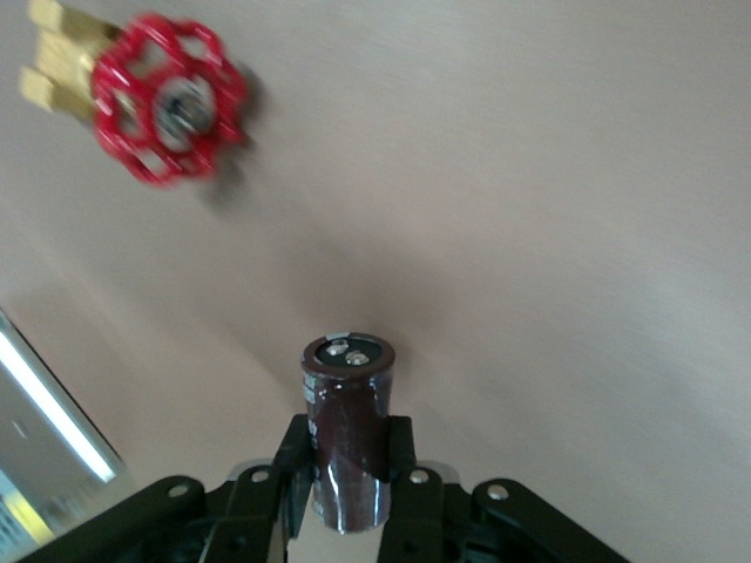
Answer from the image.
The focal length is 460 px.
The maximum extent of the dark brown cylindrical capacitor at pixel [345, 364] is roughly 2.5 in.
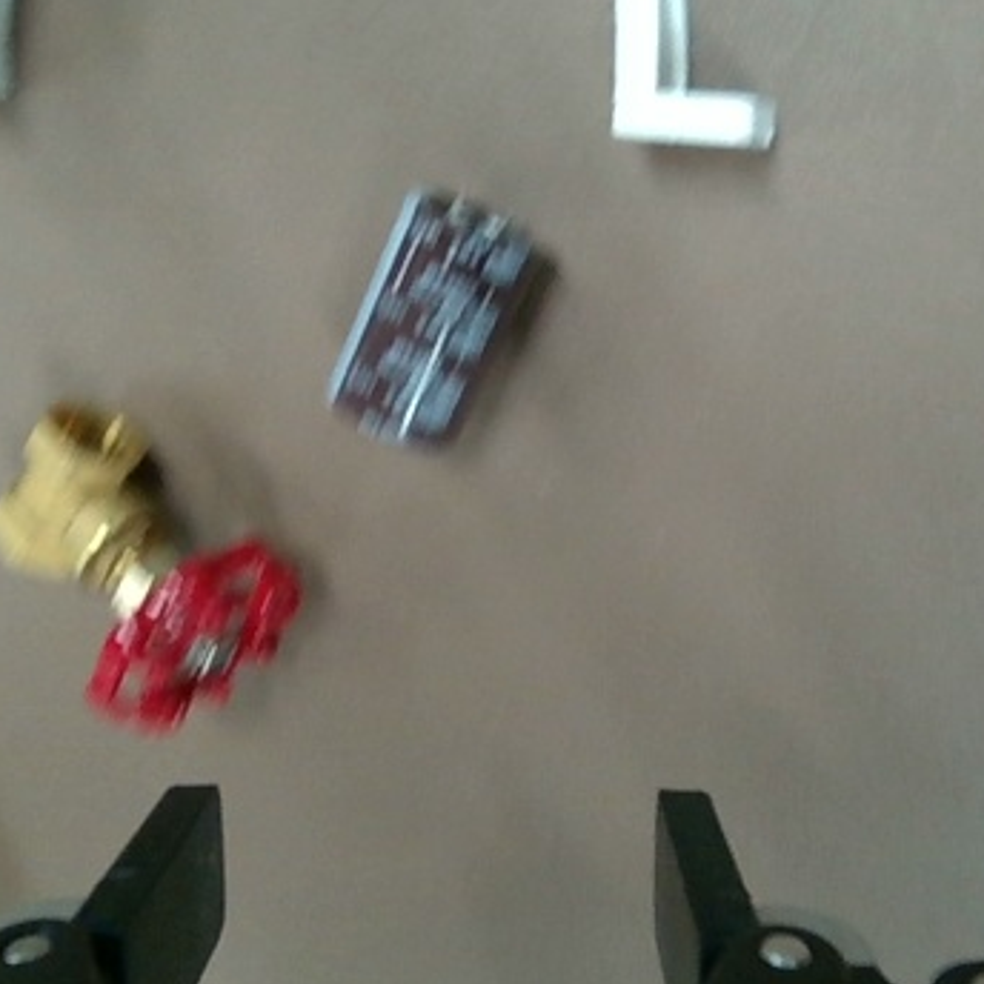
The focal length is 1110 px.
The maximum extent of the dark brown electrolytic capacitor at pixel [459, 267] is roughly 2.0 in.
